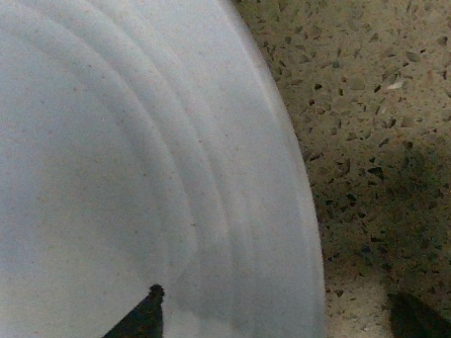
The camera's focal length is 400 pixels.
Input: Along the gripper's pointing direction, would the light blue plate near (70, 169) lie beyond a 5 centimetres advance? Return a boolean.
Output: False
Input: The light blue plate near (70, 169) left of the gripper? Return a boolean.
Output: True
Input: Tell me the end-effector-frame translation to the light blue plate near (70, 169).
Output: 5.5 centimetres left / 2.5 centimetres up / 2.6 centimetres forward
